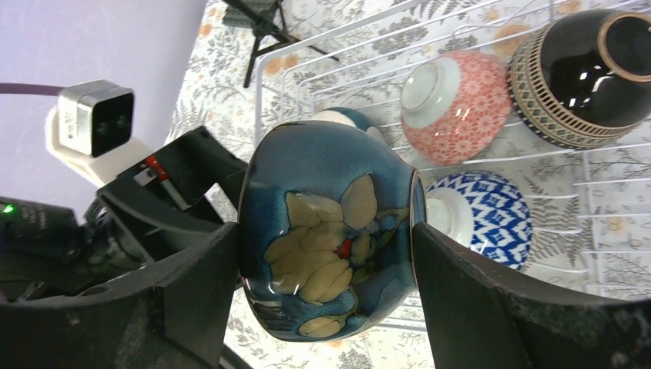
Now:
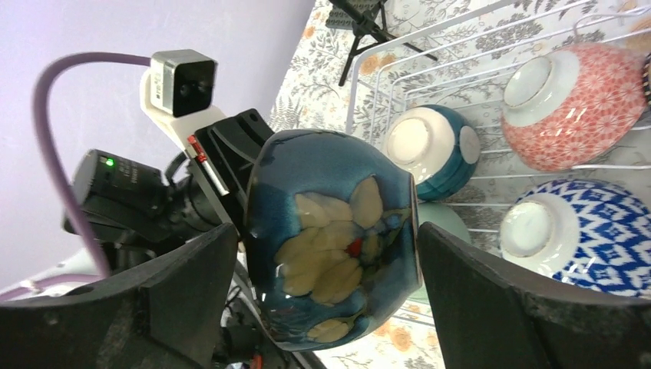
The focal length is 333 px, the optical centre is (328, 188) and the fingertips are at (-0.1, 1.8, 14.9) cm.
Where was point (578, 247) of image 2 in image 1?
[473, 234]
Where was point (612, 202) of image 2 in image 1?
[495, 191]
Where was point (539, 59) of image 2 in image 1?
[427, 65]
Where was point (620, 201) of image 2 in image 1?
[501, 189]
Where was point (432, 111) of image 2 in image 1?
[339, 114]
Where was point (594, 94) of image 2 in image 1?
[473, 98]
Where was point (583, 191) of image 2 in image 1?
[473, 183]
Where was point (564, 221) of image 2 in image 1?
[461, 212]
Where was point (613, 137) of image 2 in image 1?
[491, 134]
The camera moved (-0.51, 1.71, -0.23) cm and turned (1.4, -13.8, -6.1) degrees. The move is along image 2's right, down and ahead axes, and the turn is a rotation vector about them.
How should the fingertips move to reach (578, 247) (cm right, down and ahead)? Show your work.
In image 1: (473, 234)
Lens distortion: small
Without the rotation = (473, 234) rotated by (-1.4, 13.8, 6.1) degrees = (575, 272)
Parallax in y = 272 − 247 = 25 px
Pixels from centre = 272 − 188 = 84 px
Depth = (focal length × move down − pixels from centre × move ahead) ÷ parallax = (333 × 1.71 − 84 × (-0.23)) ÷ 25 = (569.43 − (-19.32)) ÷ 25 = 588.75 ÷ 25 = 23.6 cm
Right of the camera ≈ 17.9 cm
Down from the camera ≈ 4.2 cm
Offset = (right, down, depth) − fingertips = (17.9, 4.2, 23.6) − (-0.1, 1.8, 14.9) = (18.0, 2.4, 8.7) cm
Between the fingers? no
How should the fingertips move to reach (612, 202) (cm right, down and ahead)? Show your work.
In image 1: (495, 191)
Lens distortion: small
Without the rotation = (495, 191) rotated by (-1.4, 13.8, 6.1) degrees = (610, 226)
Parallax in y = 226 − 202 = 24 px
Pixels from centre = 226 − 188 = 38 px
Depth = (focal length × move down − pixels from centre × move ahead) ÷ parallax = (333 × 1.71 − 38 × (-0.23)) ÷ 24 = (569.43 − (-8.74)) ÷ 24 = 578.17 ÷ 24 = 24.1 cm
Right of the camera ≈ 20.8 cm
Down from the camera ≈ 1.0 cm
Offset = (right, down, depth) − fingertips = (20.8, 1.0, 24.1) − (-0.1, 1.8, 14.9) = (20.9, -0.8, 9.2) cm
Between the fingers? no
